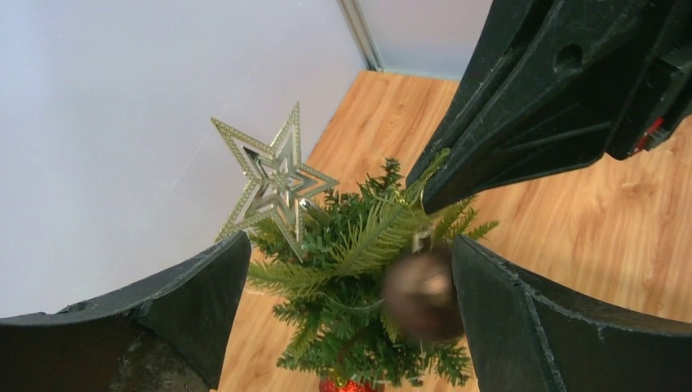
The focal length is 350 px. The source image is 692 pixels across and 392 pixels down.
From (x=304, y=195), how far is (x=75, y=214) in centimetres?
41.3

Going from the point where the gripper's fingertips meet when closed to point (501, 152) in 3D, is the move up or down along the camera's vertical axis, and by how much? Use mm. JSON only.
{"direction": "up", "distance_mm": 35}

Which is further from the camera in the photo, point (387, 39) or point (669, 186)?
point (387, 39)

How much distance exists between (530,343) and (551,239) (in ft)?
1.71

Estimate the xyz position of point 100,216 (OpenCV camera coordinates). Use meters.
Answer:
(-0.346, 0.024, 0.480)

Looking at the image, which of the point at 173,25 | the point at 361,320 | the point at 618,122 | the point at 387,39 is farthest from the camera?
the point at 387,39

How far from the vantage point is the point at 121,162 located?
0.48 meters

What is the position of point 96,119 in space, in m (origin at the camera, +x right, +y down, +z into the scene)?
(-0.325, -0.101, 0.444)

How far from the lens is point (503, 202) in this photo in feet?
1.93

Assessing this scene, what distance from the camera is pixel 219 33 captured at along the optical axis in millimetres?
547

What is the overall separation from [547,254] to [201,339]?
1.788 feet

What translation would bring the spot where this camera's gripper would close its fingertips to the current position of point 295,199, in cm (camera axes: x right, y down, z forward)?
(-3.2, -1.7, 5.7)

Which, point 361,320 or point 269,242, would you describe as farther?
point 361,320

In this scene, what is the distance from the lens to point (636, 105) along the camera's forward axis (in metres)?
0.12

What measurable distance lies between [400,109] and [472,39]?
19.2 cm

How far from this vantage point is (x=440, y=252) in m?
0.17

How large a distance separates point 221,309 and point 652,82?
15.9cm

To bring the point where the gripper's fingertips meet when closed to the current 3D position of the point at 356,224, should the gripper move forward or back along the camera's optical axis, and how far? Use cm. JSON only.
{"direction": "forward", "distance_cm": 6.4}

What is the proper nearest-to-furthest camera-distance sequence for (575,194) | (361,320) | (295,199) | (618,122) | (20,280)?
(618,122), (295,199), (361,320), (20,280), (575,194)

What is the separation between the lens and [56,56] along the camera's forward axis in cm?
39.6

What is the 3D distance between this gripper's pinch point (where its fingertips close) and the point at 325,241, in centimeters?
6.0

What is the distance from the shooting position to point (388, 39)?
31.18 inches

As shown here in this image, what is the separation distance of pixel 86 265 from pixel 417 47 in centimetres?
72.4

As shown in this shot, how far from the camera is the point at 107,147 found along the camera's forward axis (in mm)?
463

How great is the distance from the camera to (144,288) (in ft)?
0.29

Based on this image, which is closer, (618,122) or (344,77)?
(618,122)

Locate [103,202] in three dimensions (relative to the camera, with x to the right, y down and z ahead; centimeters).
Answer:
(-34.1, 0.4, 47.8)
